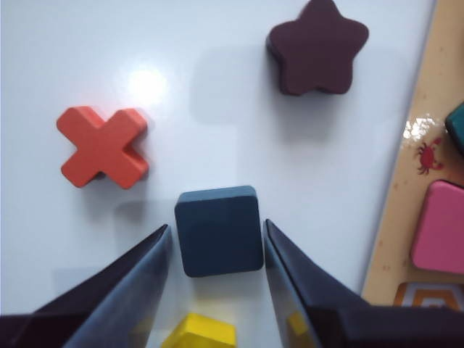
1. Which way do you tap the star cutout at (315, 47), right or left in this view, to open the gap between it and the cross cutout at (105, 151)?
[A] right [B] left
A
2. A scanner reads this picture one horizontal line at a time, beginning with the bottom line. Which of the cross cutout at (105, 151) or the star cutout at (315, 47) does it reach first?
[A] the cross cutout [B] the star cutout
A
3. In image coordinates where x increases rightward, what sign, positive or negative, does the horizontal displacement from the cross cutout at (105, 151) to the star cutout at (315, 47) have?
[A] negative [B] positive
B
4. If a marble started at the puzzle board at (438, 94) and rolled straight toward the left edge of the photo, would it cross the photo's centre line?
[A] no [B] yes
B
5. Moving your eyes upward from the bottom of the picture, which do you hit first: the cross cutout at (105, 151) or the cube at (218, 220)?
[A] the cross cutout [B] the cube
B
